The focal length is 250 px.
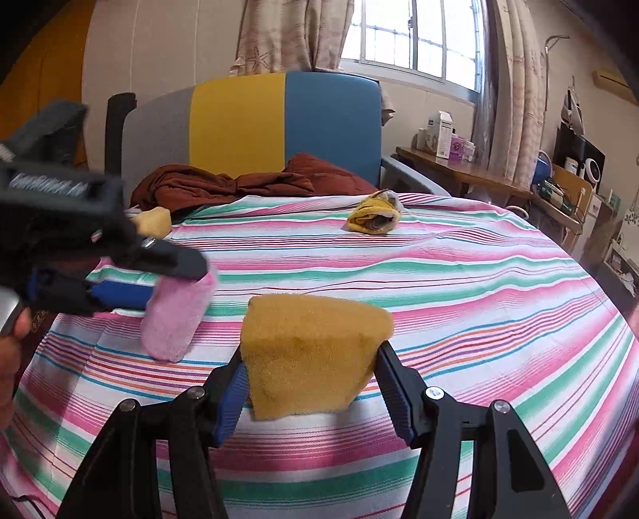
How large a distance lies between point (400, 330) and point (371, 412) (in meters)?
0.073

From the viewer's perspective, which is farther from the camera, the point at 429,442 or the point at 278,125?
the point at 278,125

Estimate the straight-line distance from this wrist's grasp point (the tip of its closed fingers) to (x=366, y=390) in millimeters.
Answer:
43

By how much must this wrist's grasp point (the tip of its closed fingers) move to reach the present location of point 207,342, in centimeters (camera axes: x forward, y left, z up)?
(3.1, 7.8, -0.9)

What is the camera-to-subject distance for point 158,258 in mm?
96

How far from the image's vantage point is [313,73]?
2.331 ft

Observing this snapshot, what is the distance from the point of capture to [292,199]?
1.201 feet

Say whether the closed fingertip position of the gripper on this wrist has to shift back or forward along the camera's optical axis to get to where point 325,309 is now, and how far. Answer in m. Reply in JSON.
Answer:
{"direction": "back", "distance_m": 0.021}

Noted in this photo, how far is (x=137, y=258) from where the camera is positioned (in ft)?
0.285

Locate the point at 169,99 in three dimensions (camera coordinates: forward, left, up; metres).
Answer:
(0.683, 0.604, 0.748)

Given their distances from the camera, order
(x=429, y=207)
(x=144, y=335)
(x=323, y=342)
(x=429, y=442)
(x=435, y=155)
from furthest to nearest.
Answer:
(x=435, y=155) → (x=429, y=207) → (x=144, y=335) → (x=323, y=342) → (x=429, y=442)

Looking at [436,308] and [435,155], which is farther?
[435,155]

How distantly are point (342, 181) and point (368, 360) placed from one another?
53.1 cm

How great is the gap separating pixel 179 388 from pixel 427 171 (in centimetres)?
106.1

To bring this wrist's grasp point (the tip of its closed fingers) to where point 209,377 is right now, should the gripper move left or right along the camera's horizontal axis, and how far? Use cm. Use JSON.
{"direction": "left", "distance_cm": 4.2}

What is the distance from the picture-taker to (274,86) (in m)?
0.711

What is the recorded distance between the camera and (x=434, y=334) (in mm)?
171

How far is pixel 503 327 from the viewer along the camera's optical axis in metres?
0.172

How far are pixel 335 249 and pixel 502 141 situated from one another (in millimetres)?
1420

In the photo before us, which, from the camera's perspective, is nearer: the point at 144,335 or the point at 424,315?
the point at 144,335

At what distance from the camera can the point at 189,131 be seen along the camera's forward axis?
0.739 m

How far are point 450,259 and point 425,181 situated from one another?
47.5 centimetres

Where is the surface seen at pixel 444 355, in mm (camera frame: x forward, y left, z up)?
(154, -95, -55)

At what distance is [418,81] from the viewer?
3.016 ft

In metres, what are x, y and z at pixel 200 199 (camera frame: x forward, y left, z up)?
(0.322, 0.168, 0.117)

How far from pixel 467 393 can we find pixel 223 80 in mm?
1124

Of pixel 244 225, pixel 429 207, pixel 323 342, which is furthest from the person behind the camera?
pixel 429 207
